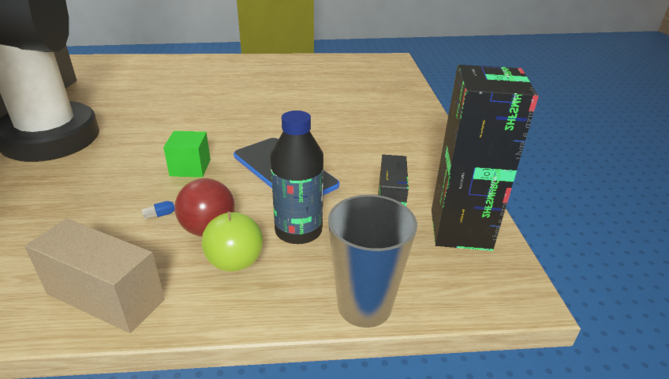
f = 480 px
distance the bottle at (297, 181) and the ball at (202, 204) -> approximately 10.7 centimeters
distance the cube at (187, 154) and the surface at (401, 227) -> approximately 33.2 centimeters
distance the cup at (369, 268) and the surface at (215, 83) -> approximately 64.2 centimeters
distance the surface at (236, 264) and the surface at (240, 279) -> approximately 2.7 centimeters
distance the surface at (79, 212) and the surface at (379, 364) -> approximately 81.4 centimeters
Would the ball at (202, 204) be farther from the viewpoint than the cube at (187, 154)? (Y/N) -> N
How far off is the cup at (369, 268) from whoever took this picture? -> approximately 39.5 centimeters
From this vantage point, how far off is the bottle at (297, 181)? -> approximately 49.7 centimeters
